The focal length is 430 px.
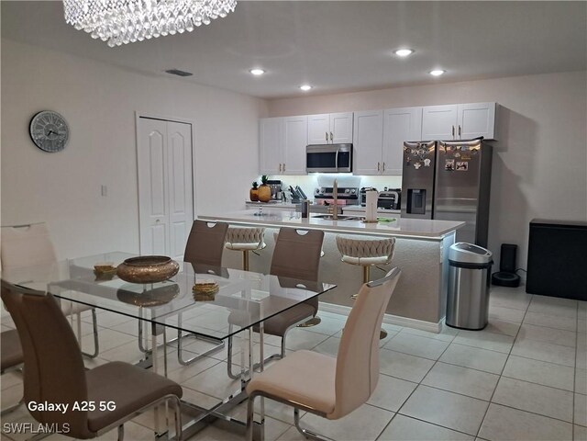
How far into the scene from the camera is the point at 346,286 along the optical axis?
163 inches

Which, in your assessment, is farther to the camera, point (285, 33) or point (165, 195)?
point (165, 195)

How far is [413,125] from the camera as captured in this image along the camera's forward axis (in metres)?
5.81

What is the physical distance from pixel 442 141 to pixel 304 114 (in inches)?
97.3

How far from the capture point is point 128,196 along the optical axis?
5168 mm

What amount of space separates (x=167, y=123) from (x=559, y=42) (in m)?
4.46

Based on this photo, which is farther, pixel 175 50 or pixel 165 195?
pixel 165 195

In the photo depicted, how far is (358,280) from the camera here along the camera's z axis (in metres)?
4.08

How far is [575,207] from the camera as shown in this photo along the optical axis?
5191 mm

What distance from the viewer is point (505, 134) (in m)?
5.52

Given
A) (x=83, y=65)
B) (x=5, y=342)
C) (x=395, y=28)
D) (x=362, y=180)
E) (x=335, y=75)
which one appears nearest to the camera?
(x=5, y=342)

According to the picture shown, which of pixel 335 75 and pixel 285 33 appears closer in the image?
pixel 285 33

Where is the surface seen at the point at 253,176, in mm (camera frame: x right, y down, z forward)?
(-674, -736, 7211)

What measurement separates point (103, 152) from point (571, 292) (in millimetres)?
5521

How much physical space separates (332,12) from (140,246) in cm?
358

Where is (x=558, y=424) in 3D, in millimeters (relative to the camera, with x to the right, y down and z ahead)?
(1476, 1133, 2381)

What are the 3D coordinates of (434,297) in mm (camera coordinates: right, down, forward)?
(1226, 667, 3719)

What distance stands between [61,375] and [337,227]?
2.66 metres

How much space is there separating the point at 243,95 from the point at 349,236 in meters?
3.79

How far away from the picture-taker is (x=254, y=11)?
10.8ft

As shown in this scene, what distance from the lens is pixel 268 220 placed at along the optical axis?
14.1ft

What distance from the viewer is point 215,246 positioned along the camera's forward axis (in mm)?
3396

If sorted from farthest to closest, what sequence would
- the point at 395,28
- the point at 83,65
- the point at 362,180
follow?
the point at 362,180, the point at 83,65, the point at 395,28
